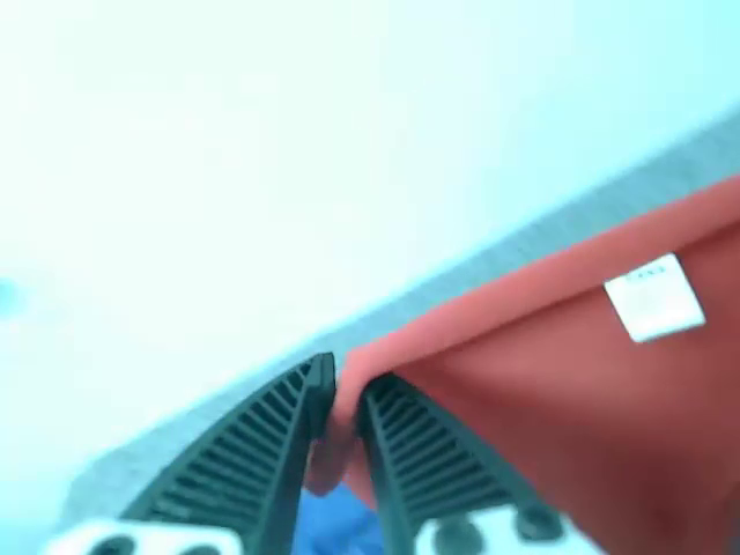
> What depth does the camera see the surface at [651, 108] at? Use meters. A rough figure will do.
0.47 m
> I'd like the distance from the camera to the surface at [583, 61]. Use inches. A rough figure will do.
17 in
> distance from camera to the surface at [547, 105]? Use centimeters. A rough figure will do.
46 cm
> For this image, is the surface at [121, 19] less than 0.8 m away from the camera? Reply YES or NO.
YES
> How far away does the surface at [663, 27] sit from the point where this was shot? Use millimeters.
428 mm
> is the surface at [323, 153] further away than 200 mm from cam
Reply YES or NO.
YES
